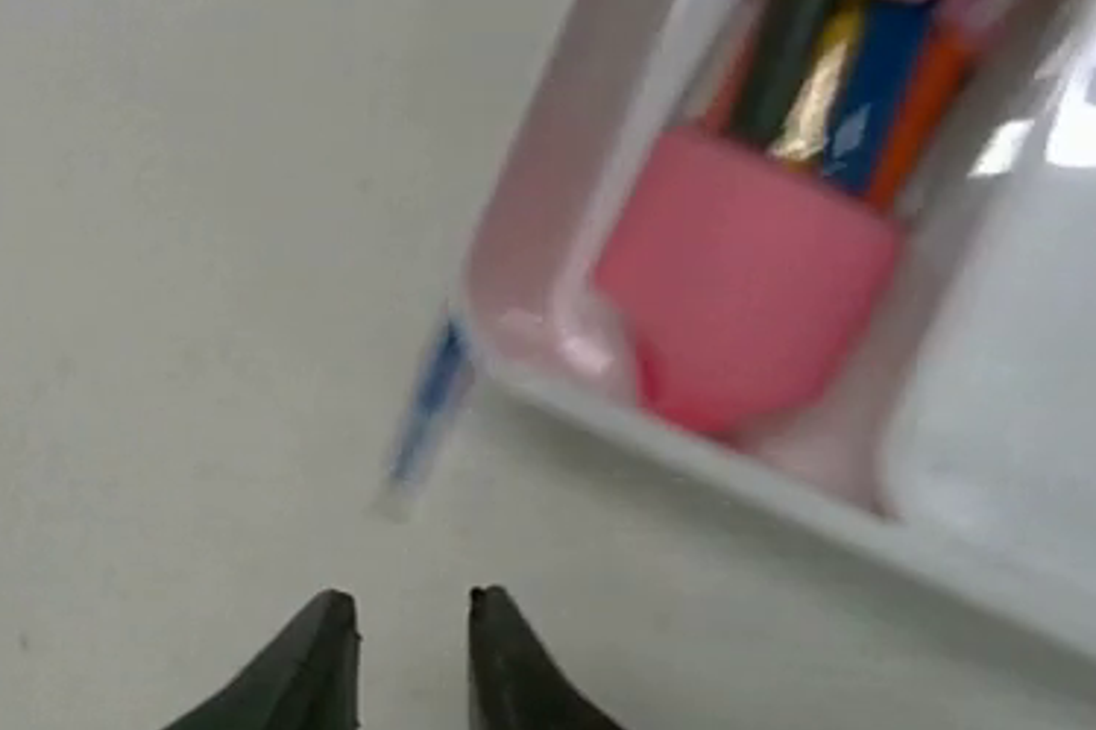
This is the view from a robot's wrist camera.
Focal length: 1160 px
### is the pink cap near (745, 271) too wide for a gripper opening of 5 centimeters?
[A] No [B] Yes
A

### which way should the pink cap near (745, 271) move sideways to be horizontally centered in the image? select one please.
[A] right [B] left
B

